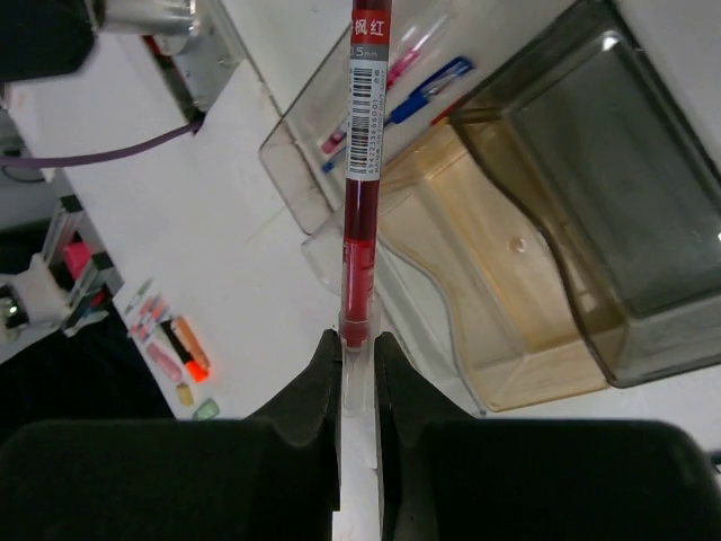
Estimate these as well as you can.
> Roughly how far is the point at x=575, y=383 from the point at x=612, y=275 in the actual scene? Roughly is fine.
3 in
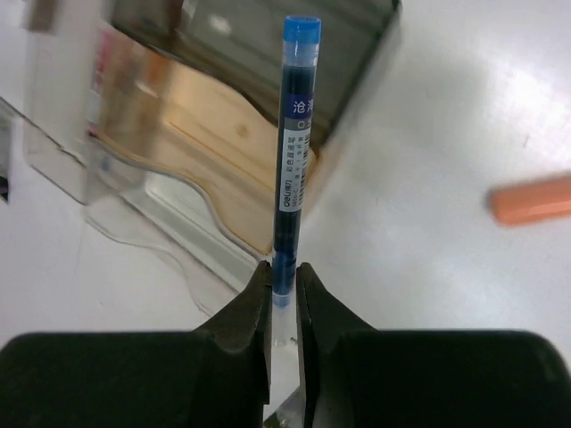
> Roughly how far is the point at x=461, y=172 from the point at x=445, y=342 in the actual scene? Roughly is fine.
9 in
